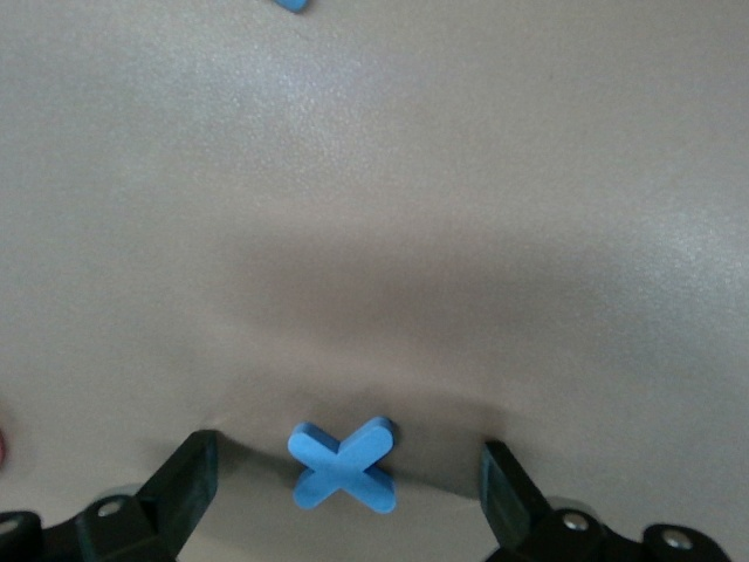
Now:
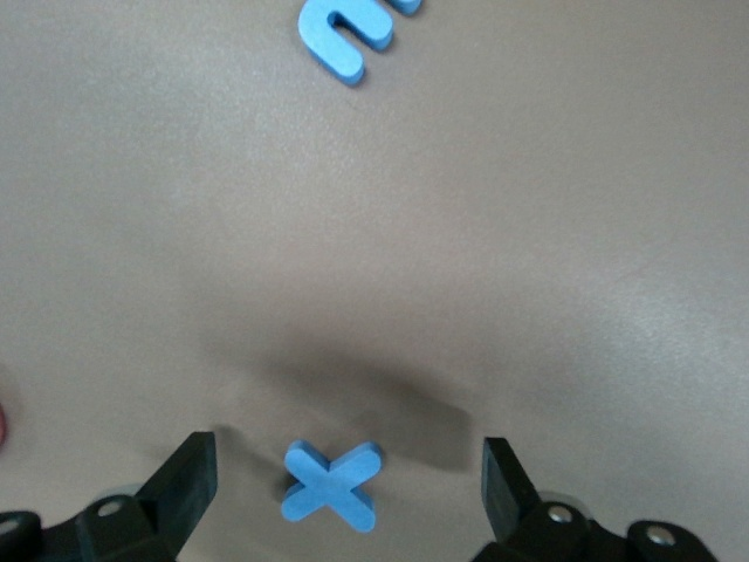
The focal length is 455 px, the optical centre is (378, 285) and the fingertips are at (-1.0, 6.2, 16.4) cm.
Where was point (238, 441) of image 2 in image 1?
[240, 435]
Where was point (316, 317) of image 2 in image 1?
[300, 288]
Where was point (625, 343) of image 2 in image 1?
[662, 272]
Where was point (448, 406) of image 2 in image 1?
[462, 369]
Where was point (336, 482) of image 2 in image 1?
[347, 463]
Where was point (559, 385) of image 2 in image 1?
[588, 330]
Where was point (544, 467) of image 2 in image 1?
[580, 423]
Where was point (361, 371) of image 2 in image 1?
[358, 342]
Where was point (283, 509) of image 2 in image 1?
[296, 497]
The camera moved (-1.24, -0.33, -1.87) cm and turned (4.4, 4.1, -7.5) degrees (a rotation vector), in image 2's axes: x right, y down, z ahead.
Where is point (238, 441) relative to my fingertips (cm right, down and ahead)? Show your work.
Same point in image 1: (240, 435)
Lens distortion: small
With the camera's turn undone = (240, 435) rotated by (-4.4, -4.1, 7.5) degrees = (177, 457)
Parallax in x = 177 - 238 = -61 px
Pixels from centre = 177 - 378 = -201 px
Depth = (focal length × move right - pixels from centre × move ahead) / parallax = (455 × (-1.24) - (-201) × (-1.87)) / (-61) = (-564.2 - 375.87) / (-61) = -940.07 / (-61) = 15.4 cm
Right of the camera = (x - centre x) × depth / focal length = (238 - 378) × 15.4 / 455 = -4.7 cm
Down from the camera = (y - centre y) × depth / focal length = (441 - 285) × 15.4 / 455 = 5.3 cm
Offset = (right, down, depth) - fingertips = (-4.7, 5.3, 15.4) - (-1.0, 6.2, 16.4) = (-3.7, -0.9, -1.0) cm
Is that point where the fingertips would close? maybe
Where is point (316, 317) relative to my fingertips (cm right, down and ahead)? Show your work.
Same point in image 1: (300, 288)
Lens distortion: small
With the camera's turn undone = (300, 288) rotated by (-4.4, -4.1, 7.5) degrees = (264, 311)
Parallax in x = 264 - 316 = -52 px
Pixels from centre = 264 - 378 = -114 px
Depth = (focal length × move right - pixels from centre × move ahead) / parallax = (455 × (-1.24) - (-114) × (-1.87)) / (-52) = (-564.2 - 213.18) / (-52) = -777.38 / (-52) = 14.9 cm
Right of the camera = (x - centre x) × depth / focal length = (316 - 378) × 14.9 / 455 = -2.0 cm
Down from the camera = (y - centre y) × depth / focal length = (317 - 285) × 14.9 / 455 = 1.0 cm
Offset = (right, down, depth) - fingertips = (-2.0, 1.0, 14.9) - (-1.0, 6.2, 16.4) = (-1.0, -5.2, -1.5) cm
Is that point where the fingertips would close? no
